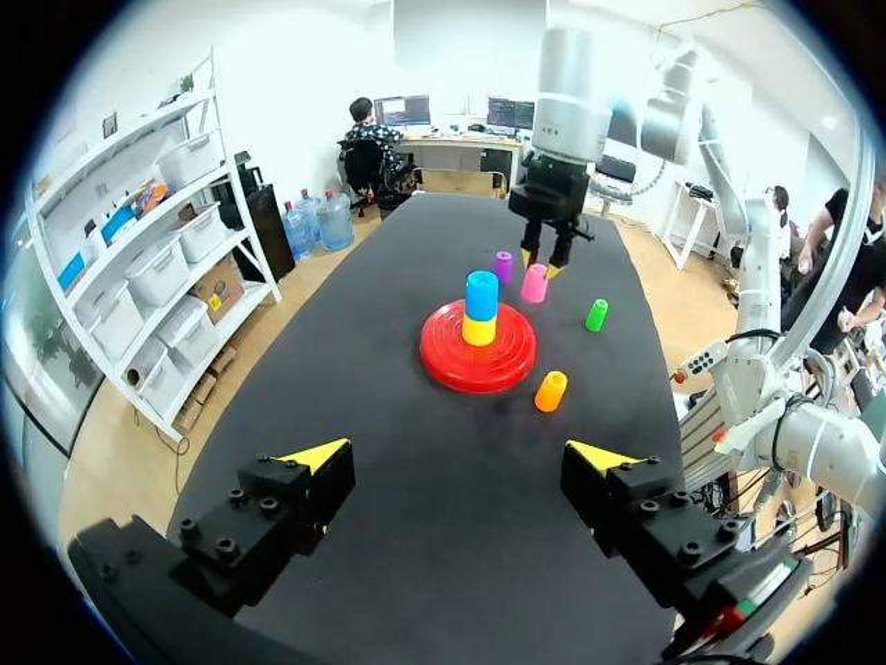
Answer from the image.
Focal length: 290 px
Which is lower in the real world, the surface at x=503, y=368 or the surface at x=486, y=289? surface at x=503, y=368
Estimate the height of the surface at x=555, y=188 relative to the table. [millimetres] 227
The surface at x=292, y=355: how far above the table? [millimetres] 0
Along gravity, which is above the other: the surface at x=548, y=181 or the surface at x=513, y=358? surface at x=548, y=181
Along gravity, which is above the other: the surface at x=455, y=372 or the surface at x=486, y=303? surface at x=486, y=303
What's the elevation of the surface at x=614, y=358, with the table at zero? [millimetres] 0
